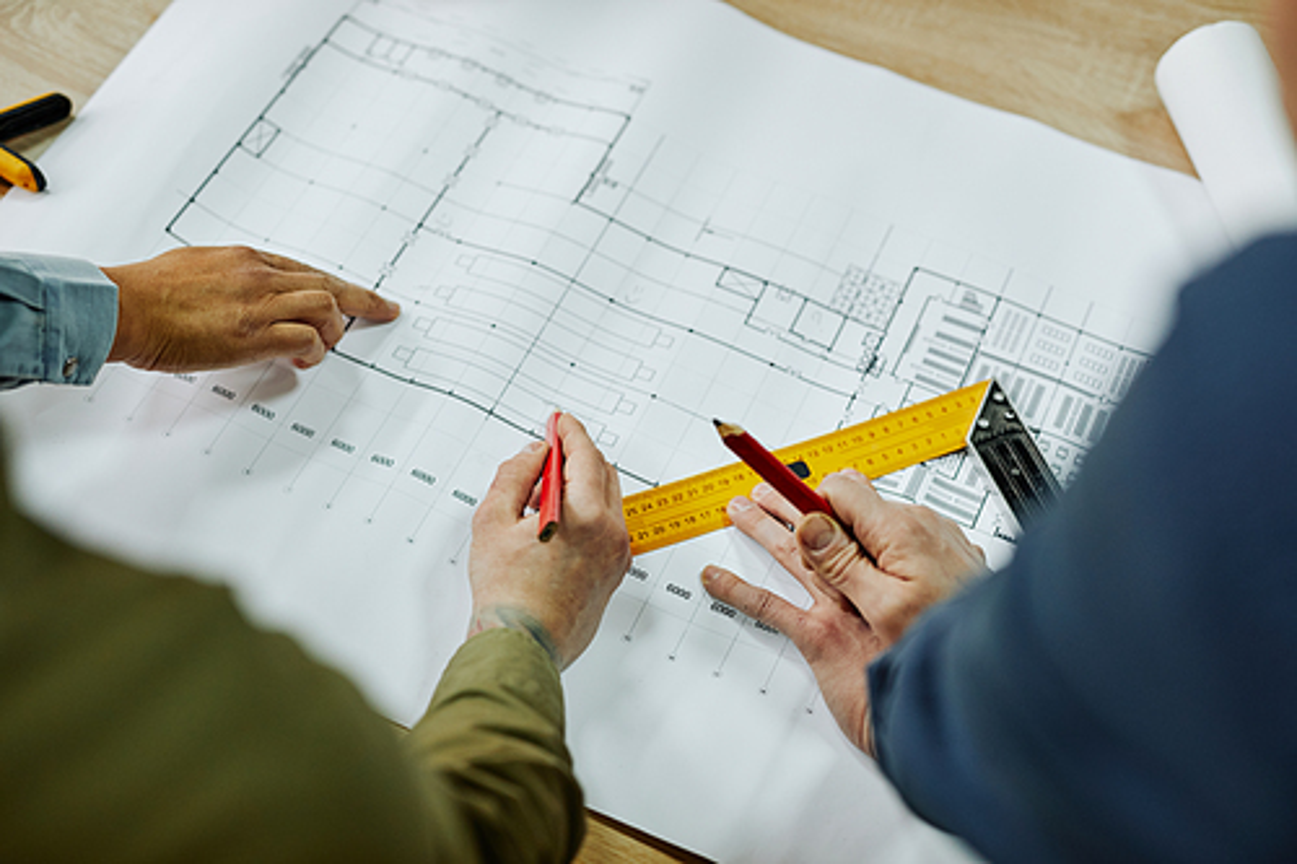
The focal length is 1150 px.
| depth of the red pencil at [551, 481] | 67.5 cm |
